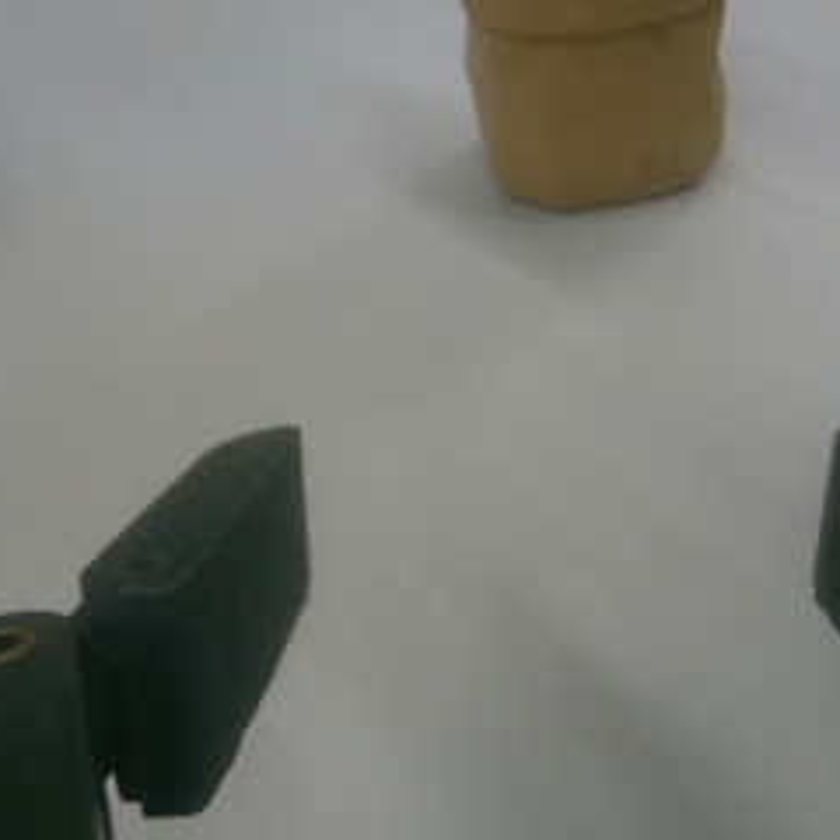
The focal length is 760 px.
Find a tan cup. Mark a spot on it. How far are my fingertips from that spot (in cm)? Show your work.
Where the fingertips would meet: pixel (555, 478), depth ≈ 11.2 cm
Tan cup: pixel (596, 78), depth ≈ 21.0 cm
Ahead = object depth - fingertip depth = 21.0 - 11.2 = 9.8 cm
Right of the fingertips ≈ 1.9 cm
Down from the fingertips ≈ -10.3 cm
Total distance = √(ahead² + right² + down²) = √(9.8² + 1.9² + (-10.3)²) = 14.3 cm
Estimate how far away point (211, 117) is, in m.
0.295
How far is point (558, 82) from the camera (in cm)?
21.2
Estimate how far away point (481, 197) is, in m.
0.256
